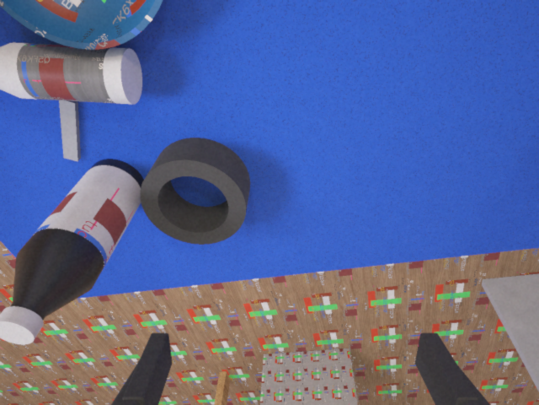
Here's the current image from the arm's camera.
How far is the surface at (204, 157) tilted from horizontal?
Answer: About 90°.
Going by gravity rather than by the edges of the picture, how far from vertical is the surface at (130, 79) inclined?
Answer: About 0°.
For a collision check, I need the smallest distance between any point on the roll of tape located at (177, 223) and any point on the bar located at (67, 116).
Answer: About 83 mm.
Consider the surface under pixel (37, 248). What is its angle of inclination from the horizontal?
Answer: About 64°.
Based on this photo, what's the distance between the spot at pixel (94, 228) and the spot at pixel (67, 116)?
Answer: About 129 mm.
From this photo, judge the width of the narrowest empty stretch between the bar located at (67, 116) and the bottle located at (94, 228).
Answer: About 14 mm.
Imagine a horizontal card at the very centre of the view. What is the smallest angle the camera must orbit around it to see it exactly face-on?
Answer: About 37°.
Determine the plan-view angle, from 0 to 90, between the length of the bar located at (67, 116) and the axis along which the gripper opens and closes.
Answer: About 74°.
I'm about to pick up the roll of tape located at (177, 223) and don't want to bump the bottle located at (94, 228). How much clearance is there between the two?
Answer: About 13 mm.
